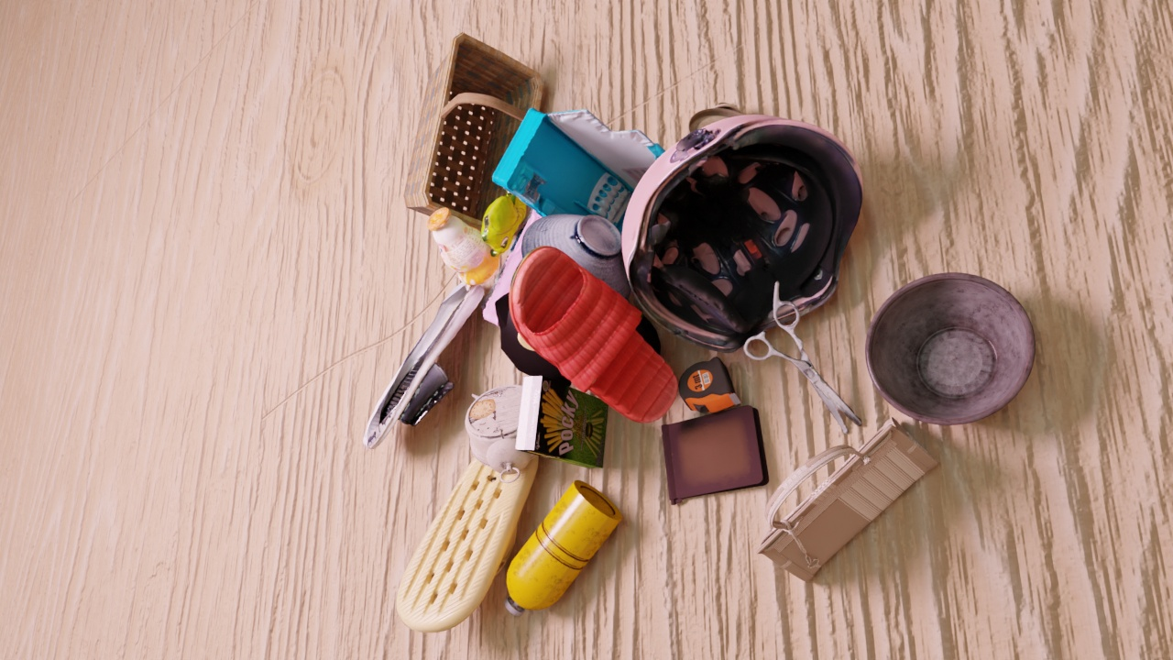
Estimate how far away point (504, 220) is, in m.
1.054
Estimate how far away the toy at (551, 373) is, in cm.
97.9
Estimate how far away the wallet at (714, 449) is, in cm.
92.8
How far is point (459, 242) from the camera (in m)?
1.051
